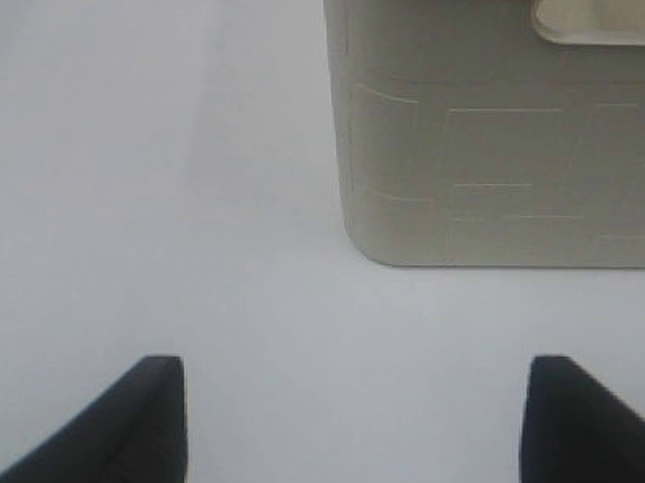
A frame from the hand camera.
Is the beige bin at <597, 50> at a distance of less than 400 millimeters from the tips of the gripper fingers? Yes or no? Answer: Yes
